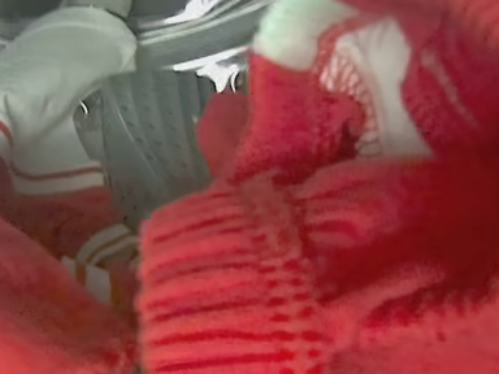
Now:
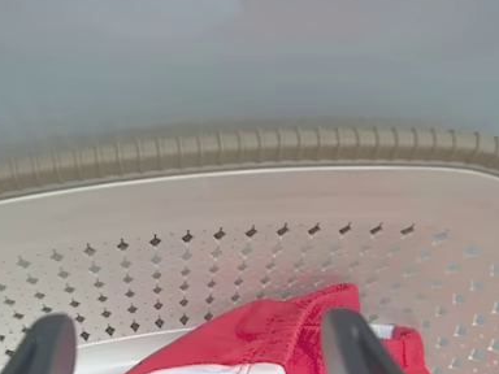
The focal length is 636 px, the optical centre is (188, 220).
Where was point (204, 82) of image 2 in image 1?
out of view
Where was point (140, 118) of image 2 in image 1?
out of view
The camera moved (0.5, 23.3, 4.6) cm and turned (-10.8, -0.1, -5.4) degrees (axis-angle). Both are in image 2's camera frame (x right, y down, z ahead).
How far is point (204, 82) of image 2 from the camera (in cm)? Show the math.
Match in image 1: out of view, so can't triangulate
Depth by eye: about 17.7 cm
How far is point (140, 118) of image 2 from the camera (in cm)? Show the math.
Match in image 1: out of view, so can't triangulate
Depth by eye: about 19.1 cm
